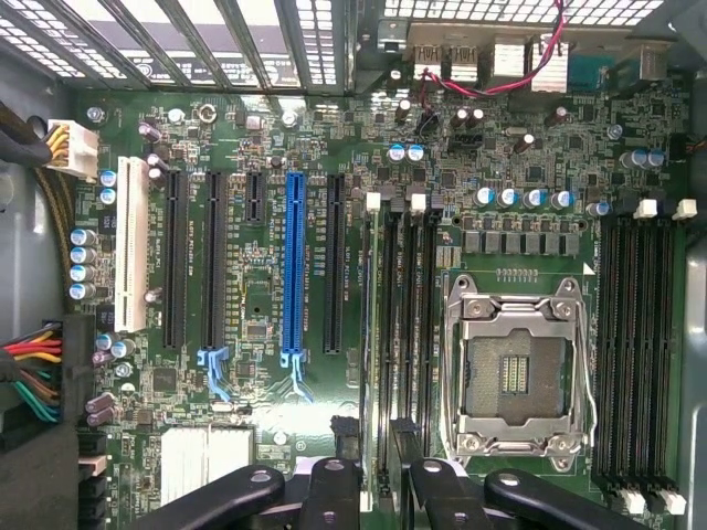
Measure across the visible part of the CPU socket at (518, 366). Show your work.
Physical size: about 8.3 cm
Endpoints: (516, 455), (521, 295)
Size in pixels = sqrt((521 - 516)^2 + (455 - 295)^2) = 160 px
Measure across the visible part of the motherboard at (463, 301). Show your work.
Physical size: about 31.8 cm
Endpoints: (77, 301), (681, 301)
Size in pixels = 681 - 77 = 604 px
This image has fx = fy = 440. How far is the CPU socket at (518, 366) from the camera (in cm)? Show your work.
Distance = focal length * physical size / size in pixels = 440 * 8.3 / 160 = 22.8 cm
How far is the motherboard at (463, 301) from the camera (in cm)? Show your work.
Distance = focal length * physical size / size in pixels = 440 * 31.8 / 604 = 23.2 cm
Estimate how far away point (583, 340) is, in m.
0.224
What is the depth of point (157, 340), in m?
0.226
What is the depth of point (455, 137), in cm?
21.8
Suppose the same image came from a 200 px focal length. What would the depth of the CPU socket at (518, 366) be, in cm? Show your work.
Distance = focal length * physical size / size in pixels = 200 * 8.3 / 160 = 10.4 cm
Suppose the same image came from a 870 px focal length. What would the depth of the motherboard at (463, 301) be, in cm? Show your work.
Distance = focal length * physical size / size in pixels = 870 * 31.8 / 604 = 45.8 cm
